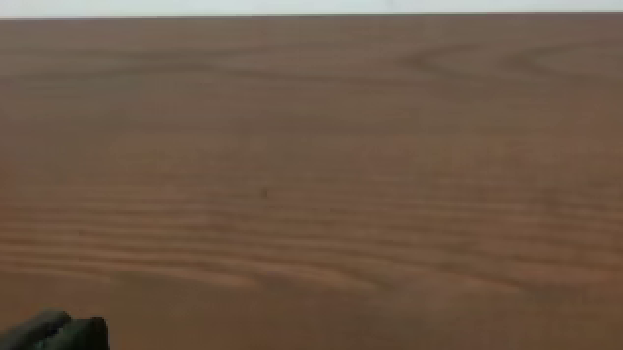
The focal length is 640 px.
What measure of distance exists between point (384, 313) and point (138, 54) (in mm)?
374

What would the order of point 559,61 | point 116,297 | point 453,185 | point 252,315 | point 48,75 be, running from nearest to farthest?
1. point 252,315
2. point 116,297
3. point 453,185
4. point 559,61
5. point 48,75

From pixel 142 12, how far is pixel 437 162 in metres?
0.383

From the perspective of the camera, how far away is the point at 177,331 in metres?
0.324

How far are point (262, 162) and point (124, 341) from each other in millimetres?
148

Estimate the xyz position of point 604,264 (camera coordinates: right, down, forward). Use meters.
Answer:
(0.152, 0.047, 0.319)

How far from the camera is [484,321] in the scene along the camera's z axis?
30.2 cm

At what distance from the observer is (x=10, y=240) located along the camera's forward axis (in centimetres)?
39.5

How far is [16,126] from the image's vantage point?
19.83 inches

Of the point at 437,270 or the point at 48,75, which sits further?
the point at 48,75

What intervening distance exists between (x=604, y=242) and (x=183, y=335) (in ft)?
0.724

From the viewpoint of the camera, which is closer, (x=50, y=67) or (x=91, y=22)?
(x=50, y=67)

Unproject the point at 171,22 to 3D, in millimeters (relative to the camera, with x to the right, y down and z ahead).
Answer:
(-134, -149, 635)

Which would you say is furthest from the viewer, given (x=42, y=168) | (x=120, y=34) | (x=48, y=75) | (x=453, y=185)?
(x=120, y=34)

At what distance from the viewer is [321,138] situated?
44.2 cm

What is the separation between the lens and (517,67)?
0.492m

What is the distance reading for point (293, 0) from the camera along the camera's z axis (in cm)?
61.6

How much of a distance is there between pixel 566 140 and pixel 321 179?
16.5 cm

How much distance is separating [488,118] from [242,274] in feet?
0.672

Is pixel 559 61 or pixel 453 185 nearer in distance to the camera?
pixel 453 185

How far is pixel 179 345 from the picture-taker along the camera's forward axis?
0.318 metres

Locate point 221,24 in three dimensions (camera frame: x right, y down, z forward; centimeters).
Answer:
(-8.5, -14.5, 61.9)

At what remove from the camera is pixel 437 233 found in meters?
0.354
